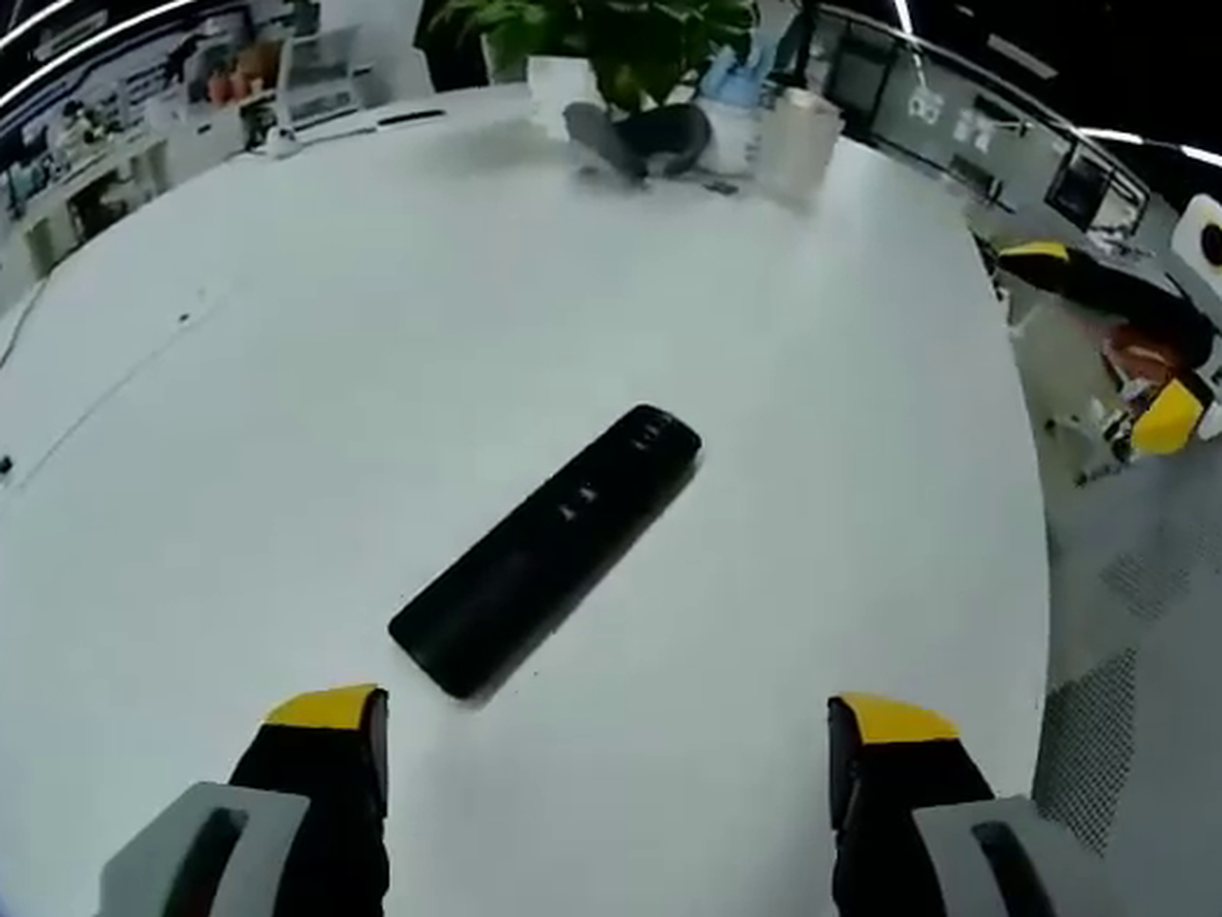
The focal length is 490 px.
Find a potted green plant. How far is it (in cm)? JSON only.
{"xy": [649, 31], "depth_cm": 38.6}
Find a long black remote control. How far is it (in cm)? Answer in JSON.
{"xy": [483, 610], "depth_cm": 15.8}
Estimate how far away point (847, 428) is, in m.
0.263
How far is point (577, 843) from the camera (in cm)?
12.1
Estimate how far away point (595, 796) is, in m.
0.133
